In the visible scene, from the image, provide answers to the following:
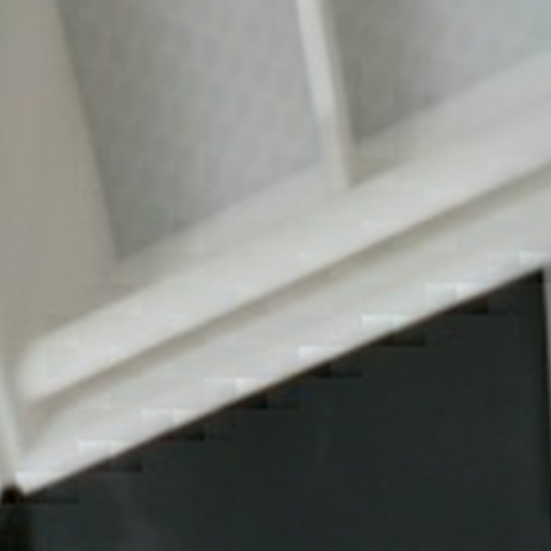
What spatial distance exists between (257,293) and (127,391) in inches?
1.06

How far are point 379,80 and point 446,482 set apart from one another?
0.230 ft

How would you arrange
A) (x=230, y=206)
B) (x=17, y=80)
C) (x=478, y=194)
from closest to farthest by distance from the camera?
1. (x=478, y=194)
2. (x=17, y=80)
3. (x=230, y=206)

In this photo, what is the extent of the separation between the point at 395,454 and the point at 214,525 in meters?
0.055

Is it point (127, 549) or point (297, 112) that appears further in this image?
point (127, 549)

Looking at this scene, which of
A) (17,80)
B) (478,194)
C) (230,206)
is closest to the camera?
(478,194)

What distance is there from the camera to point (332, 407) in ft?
0.580

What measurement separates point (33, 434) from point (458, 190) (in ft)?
0.269

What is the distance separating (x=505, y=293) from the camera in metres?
0.165

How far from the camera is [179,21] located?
0.154 m

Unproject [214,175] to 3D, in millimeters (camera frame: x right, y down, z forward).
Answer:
(-16, -15, 162)

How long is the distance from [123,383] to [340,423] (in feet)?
0.246

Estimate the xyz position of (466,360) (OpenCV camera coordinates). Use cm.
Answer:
(5.3, 1.3, 17.0)

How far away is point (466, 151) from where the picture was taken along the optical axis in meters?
0.105

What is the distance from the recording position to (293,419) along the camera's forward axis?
7.04 inches

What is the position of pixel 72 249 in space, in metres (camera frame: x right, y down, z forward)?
(-0.047, -0.003, 0.146)

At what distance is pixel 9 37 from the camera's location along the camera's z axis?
13.3cm

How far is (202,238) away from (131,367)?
4.4 cm

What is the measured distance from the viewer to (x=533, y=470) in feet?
0.576

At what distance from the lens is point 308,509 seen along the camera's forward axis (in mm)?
185

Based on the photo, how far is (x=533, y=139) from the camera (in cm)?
10.2

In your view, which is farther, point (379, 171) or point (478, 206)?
point (379, 171)
